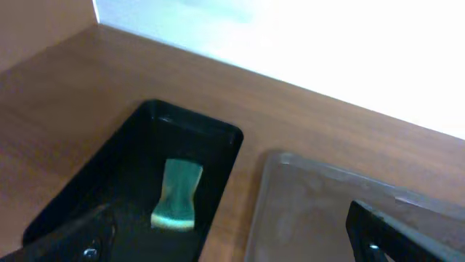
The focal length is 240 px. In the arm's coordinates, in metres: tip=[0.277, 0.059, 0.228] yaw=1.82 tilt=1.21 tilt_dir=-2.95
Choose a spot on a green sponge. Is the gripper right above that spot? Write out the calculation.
Green sponge: pixel (176, 196)
Where the gripper would land: below the image
Offset right in the image ≈ -0.042 m
Offset up in the image ≈ 0.112 m
Image right, in the arm's axes = (cos(yaw), sin(yaw)) = (cos(1.82), sin(1.82)) = (-0.247, 0.969)
Image up, in the arm's axes = (-sin(yaw), cos(yaw)) = (-0.969, -0.247)
Move = offset right × image right + offset up × image up = -0.042 × (-0.247, 0.969) + 0.112 × (-0.969, -0.247) = (-0.098, -0.068) m
Goal = tip + move = (0.277, 0.059) + (-0.098, -0.068) = (0.179, -0.009) m
Distance to move = √((-0.098)² + (-0.068)²) = 0.119 m
Lined up (within 0.02 m)? 0.119 ≥ 0.02, so no
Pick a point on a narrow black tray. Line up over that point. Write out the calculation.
Narrow black tray: pixel (116, 181)
Where the gripper would land: below the image
Offset right in the image ≈ -0.134 m
Offset up in the image ≈ 0.141 m
Image right, in the arm's axes = (cos(yaw), sin(yaw)) = (cos(1.82), sin(1.82)) = (-0.247, 0.969)
Image up, in the arm's axes = (-sin(yaw), cos(yaw)) = (-0.969, -0.247)
Move = offset right × image right + offset up × image up = -0.134 × (-0.247, 0.969) + 0.141 × (-0.969, -0.247) = (-0.104, -0.165) m
Goal = tip + move = (0.277, 0.059) + (-0.104, -0.165) = (0.173, -0.106) m
Distance to move = √((-0.104)² + (-0.165)²) = 0.195 m
Lined up already (within 0.02 m)? 0.195 ≥ 0.02, so no
